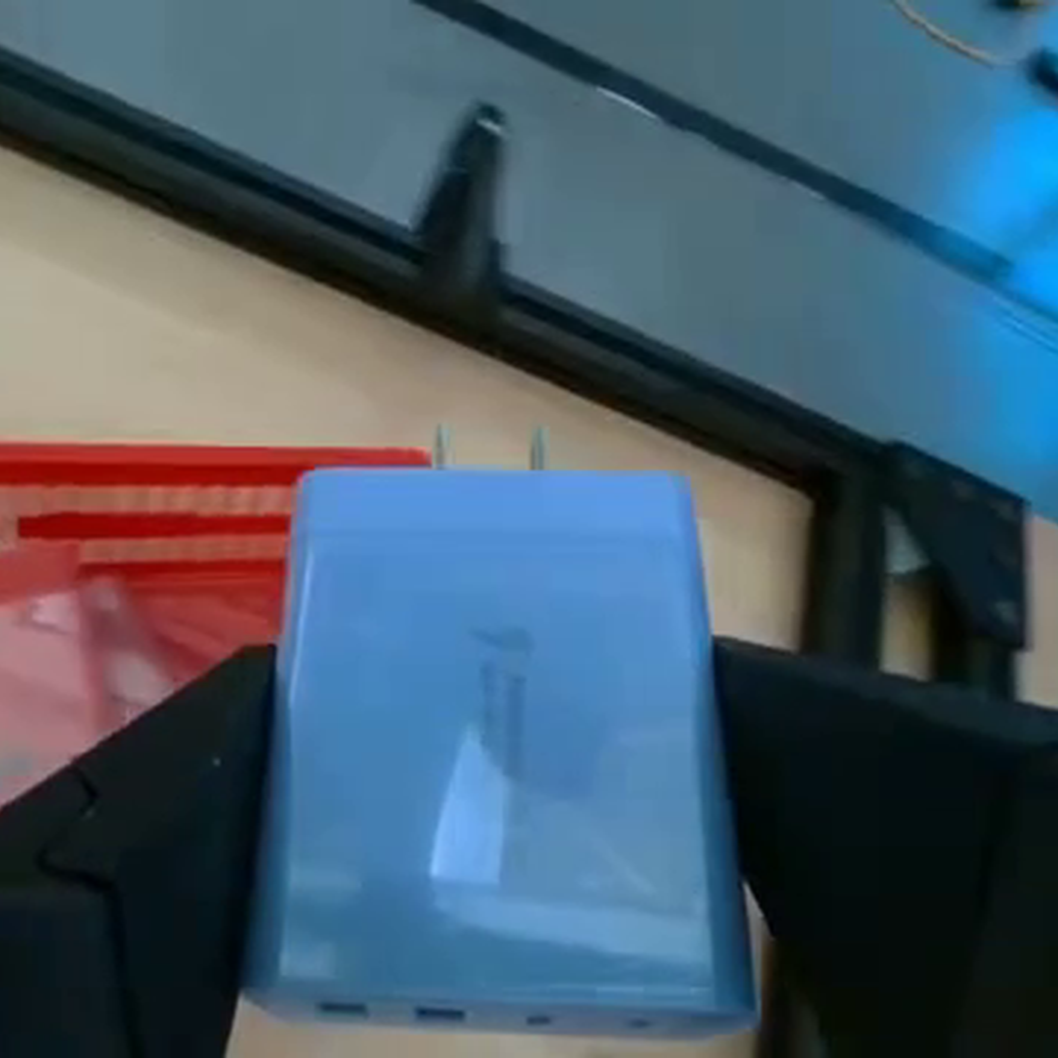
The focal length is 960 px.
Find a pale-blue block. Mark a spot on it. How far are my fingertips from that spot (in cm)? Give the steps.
Where the fingertips would meet: at (497, 687), depth ≈ 10.9 cm
Pale-blue block: at (492, 636), depth ≈ 9.6 cm
Ahead = object depth - fingertip depth = 9.6 - 10.9 = -1.3 cm
Right of the fingertips ≈ -0.2 cm
Down from the fingertips ≈ -0.7 cm
Distance = sqrt(ahead^2 + right^2 + down^2) = sqrt((-1.3)^2 + (-0.2)^2 + (-0.7)^2) = 1.5 cm
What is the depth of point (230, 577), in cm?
26.4
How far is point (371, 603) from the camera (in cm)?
9.8
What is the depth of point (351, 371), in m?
0.304
